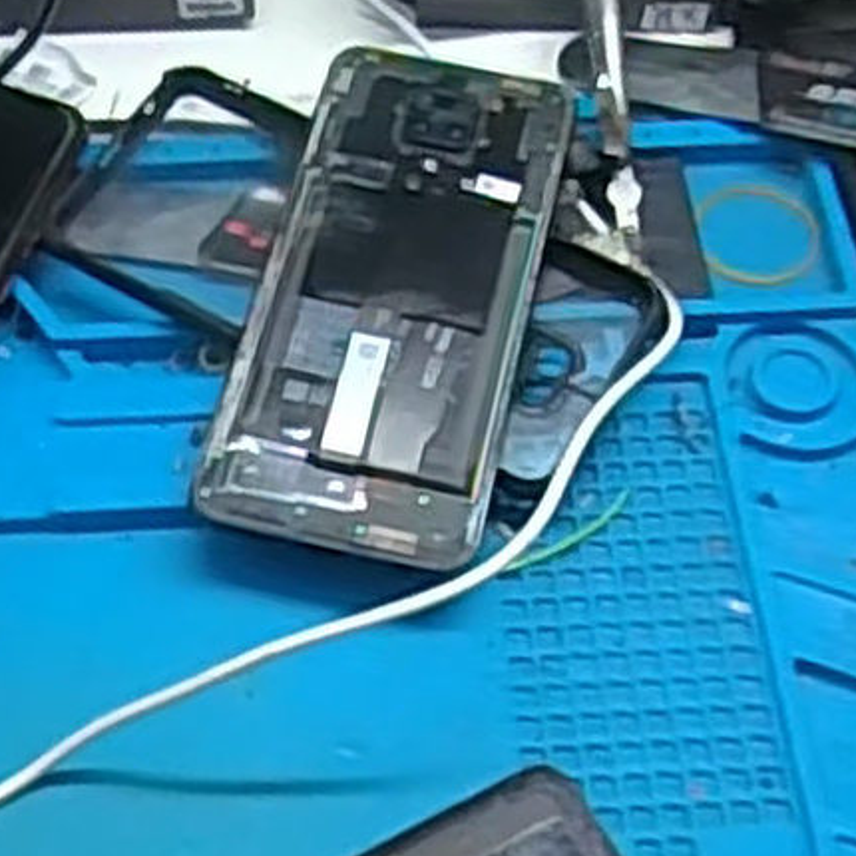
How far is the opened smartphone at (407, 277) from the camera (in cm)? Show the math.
Edge pixels: (430, 58), (323, 549)
Physical span across the view: about 13.9 cm
Span in pixels = sqrt((430 - 323)^2 + (549 - 58)^2) = 503 px
Focal length: about 1570 px
Distance from the camera = focal length * physical span / span in pixels = 1570 * 13.9 / 503 = 43.4 cm
